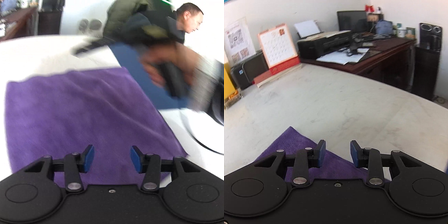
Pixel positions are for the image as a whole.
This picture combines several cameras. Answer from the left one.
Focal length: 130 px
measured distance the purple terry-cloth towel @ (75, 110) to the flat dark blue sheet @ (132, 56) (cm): 33
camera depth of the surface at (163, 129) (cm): 26
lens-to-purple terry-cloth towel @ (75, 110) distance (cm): 23
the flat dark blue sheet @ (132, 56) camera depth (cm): 45
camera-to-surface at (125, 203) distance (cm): 5
